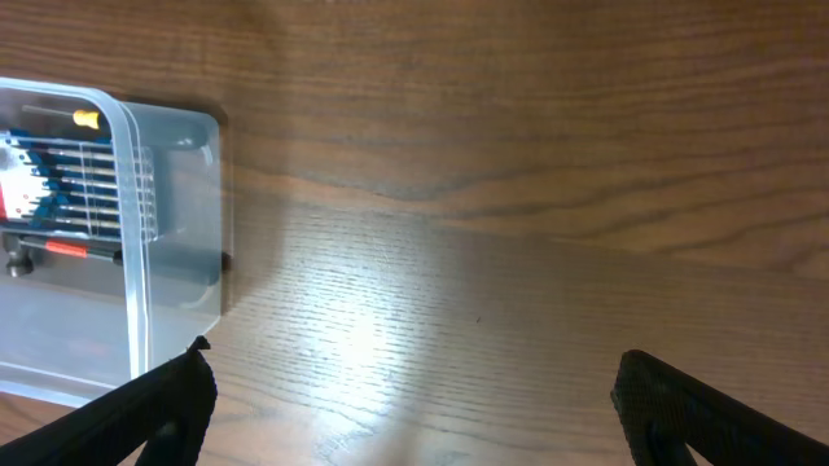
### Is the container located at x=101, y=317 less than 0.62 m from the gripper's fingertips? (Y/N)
Y.

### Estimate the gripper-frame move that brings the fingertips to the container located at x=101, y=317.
Left 0.266 m, down 0.144 m and forward 0.219 m.

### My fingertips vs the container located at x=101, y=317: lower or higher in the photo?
Lower.

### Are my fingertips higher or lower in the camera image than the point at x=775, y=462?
Higher.

